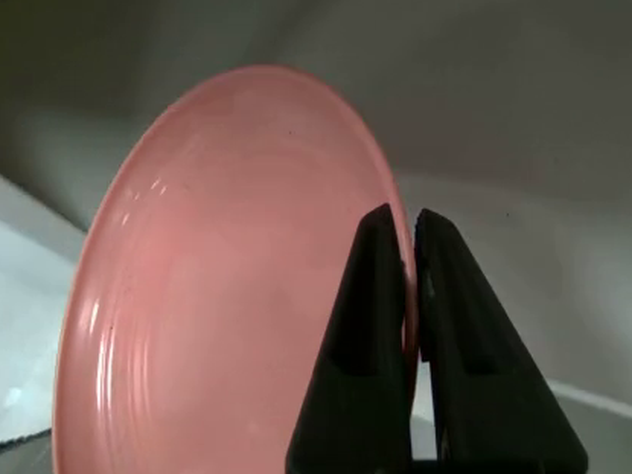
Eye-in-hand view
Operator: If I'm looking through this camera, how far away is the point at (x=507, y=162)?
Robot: Roughly 0.231 metres from the viewpoint.
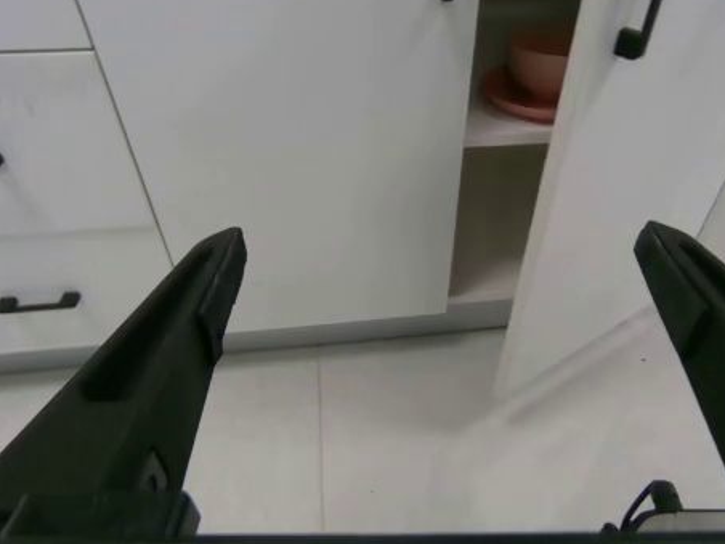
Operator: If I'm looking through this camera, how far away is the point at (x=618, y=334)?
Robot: Roughly 0.918 metres from the viewpoint.
